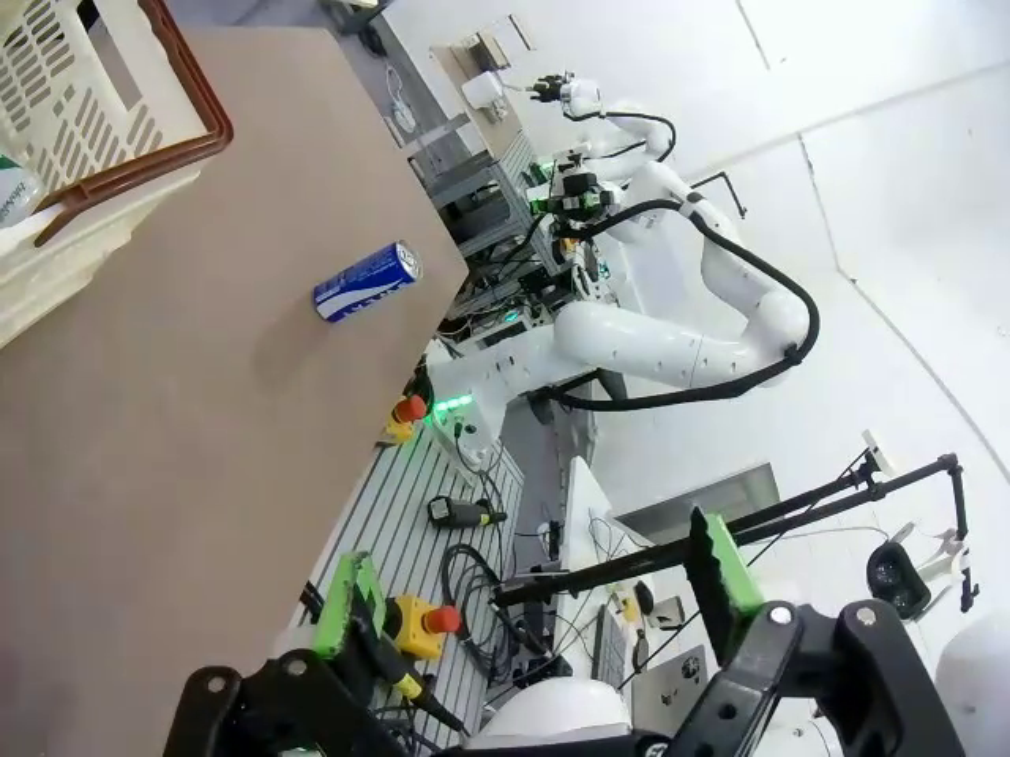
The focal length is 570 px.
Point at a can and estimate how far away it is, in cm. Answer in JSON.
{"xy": [363, 283], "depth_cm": 64.2}
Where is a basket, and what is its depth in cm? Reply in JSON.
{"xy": [95, 109], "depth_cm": 28.8}
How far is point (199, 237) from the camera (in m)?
0.51
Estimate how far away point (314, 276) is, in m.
0.68
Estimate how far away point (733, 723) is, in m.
0.07
